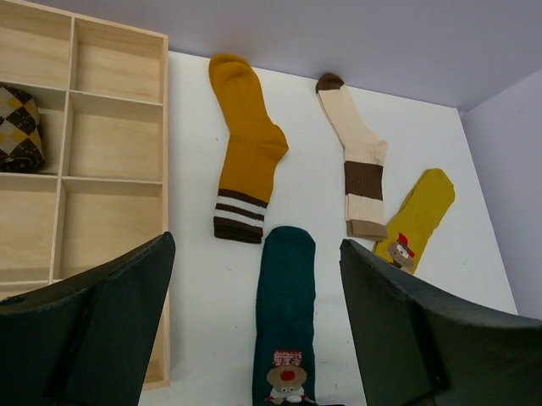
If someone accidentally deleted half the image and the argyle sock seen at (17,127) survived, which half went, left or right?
right

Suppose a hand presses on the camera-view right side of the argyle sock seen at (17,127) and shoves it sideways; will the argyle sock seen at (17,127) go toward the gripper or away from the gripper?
away from the gripper

